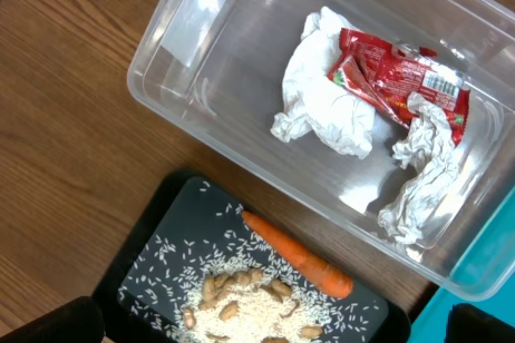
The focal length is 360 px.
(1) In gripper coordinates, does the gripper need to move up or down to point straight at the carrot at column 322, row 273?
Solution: Down.
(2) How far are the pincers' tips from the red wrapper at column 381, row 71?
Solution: 26.9 cm.
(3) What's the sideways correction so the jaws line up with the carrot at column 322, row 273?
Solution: 4.5 cm right.
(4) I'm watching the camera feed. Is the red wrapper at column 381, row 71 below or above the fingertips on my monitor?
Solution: Above.
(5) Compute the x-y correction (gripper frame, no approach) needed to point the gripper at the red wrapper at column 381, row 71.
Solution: 9.1 cm right and 2.7 cm up.
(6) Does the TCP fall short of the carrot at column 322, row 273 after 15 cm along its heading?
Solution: Yep.
